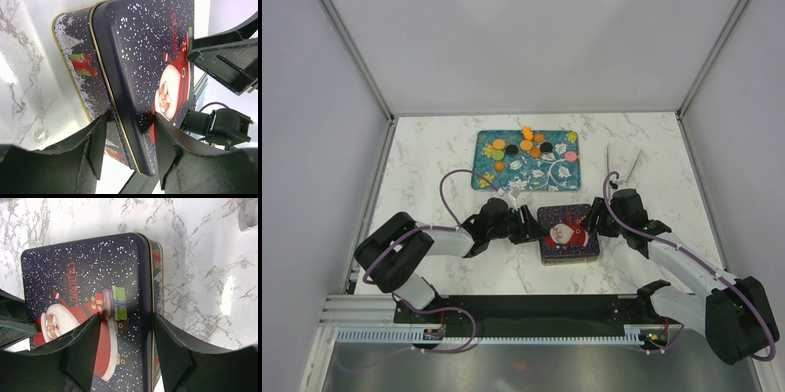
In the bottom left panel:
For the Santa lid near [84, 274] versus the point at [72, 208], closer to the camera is the Santa lid near [84, 274].
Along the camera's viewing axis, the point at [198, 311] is 17.1 centimetres out.
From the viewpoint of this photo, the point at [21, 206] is 26.9 centimetres away.
